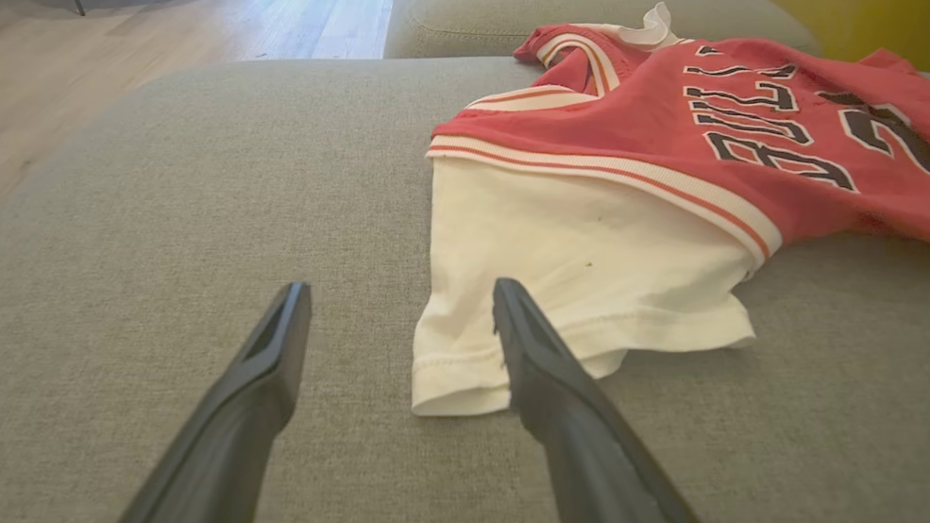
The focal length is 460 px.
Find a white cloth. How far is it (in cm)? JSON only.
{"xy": [628, 268], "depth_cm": 18.0}
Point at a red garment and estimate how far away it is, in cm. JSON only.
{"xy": [803, 145], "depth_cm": 23.6}
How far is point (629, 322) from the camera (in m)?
0.162
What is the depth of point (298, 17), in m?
1.462
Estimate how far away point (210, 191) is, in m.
0.253
